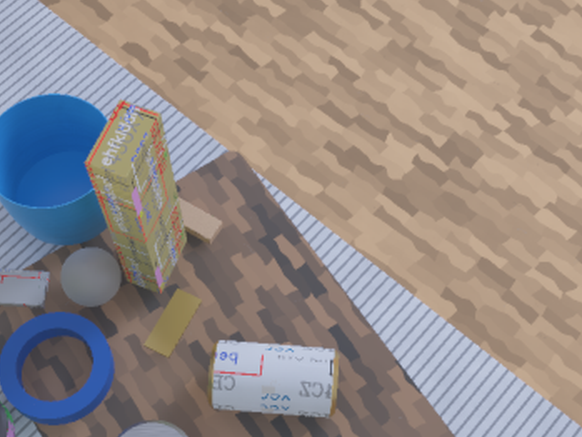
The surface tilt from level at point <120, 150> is 0°.
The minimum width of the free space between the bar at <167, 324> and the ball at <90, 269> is 0.051 m.
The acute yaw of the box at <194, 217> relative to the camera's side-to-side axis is 31°.
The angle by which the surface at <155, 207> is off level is 90°.
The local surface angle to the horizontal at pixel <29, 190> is 0°.
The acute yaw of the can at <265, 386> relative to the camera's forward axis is 86°.
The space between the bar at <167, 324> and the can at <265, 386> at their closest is 0.047 m.
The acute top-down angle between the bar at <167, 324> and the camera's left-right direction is 63°.
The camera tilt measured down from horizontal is 63°.
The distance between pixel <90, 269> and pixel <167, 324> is 0.099 m.
